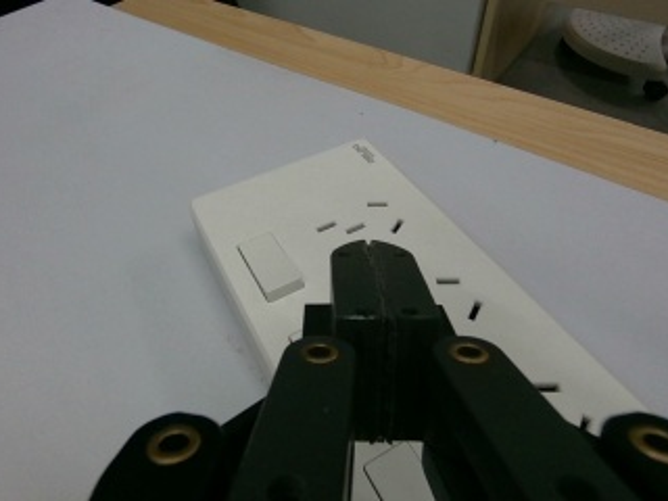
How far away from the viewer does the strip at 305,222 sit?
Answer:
17.4 centimetres
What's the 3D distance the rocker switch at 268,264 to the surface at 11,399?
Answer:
10.0 centimetres
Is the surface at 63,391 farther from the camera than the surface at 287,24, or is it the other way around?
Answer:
the surface at 287,24
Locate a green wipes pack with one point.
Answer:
not in view
